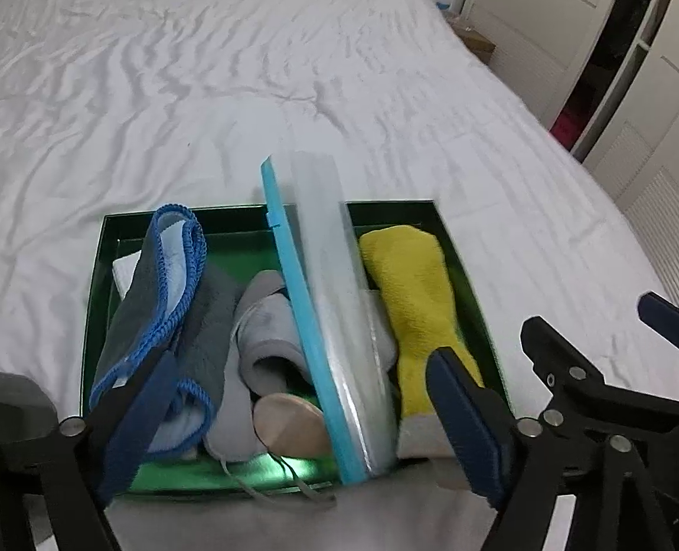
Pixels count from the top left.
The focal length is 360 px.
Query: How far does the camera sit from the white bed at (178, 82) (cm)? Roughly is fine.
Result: 42 centimeters
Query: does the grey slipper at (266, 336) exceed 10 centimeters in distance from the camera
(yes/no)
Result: yes
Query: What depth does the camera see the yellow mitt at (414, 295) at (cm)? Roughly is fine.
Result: 27 centimeters
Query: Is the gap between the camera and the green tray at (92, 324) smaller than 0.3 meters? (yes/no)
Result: yes
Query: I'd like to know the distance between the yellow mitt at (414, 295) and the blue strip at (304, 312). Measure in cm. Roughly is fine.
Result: 9 centimeters
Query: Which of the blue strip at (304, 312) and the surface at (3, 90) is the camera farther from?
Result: the surface at (3, 90)
